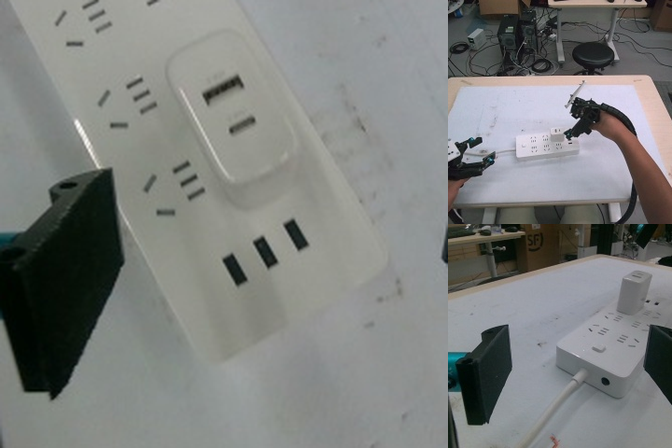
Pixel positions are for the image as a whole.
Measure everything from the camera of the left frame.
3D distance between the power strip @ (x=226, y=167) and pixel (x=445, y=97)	117 millimeters
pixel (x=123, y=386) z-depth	200 millimeters
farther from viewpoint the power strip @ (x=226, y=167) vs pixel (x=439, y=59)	pixel (x=439, y=59)
